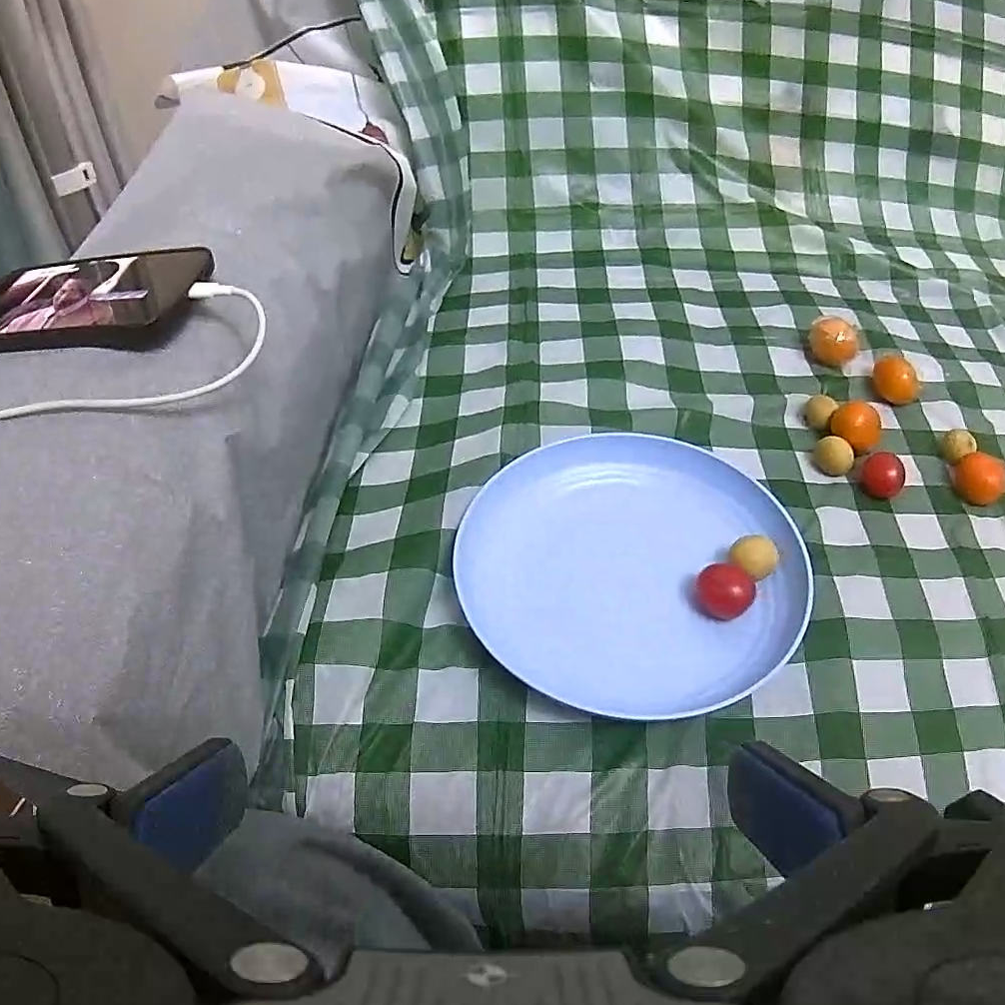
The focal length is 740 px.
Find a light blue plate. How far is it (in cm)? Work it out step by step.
Location: (573, 620)
Edge pixels: (452, 557), (812, 597)
Span in pixels = sqrt((812 - 452)**2 + (597 - 557)**2) = 362 px
True span ~ 19.8 cm
Depth = focal length * true span / span in pixels = 740 * 19.8 / 362 = 40.5 cm
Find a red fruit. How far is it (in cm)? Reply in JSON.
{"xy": [725, 590], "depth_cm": 38.2}
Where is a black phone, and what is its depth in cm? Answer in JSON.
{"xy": [84, 301], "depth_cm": 33.0}
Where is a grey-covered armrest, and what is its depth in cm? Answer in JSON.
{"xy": [114, 501], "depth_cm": 28.3}
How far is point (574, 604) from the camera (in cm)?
40.1
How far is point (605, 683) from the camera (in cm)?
37.0
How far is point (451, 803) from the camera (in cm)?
34.3
